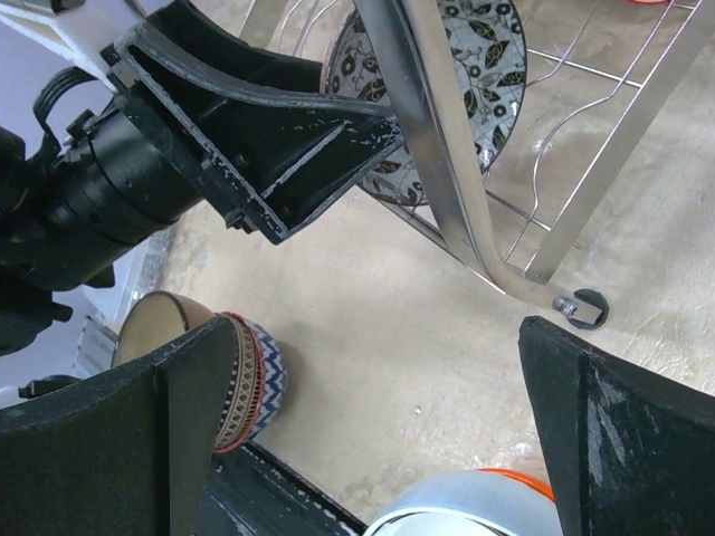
In the left-right direction, the black-and-white leaf-patterned bowl @ 493,36 is displaced from the claw by 6.0cm to the right.
Measured along the approach axis, the fingertips are short of the black-and-white leaf-patterned bowl @ 493,36 by 17.8cm.
